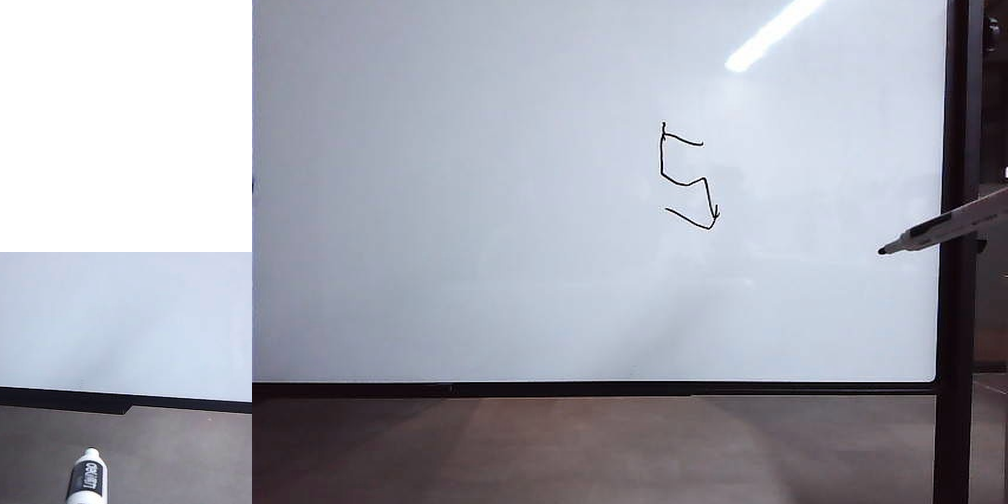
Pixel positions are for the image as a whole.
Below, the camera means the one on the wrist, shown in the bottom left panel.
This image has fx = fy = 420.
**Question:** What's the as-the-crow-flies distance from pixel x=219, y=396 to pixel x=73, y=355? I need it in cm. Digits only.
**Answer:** 18.7

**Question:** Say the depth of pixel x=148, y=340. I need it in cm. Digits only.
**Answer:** 49.3

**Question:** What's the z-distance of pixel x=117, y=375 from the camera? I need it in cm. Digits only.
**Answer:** 53.1

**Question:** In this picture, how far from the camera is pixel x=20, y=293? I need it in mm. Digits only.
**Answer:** 509

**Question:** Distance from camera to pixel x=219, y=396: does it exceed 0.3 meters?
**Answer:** Yes

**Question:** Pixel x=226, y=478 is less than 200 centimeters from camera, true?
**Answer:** Yes

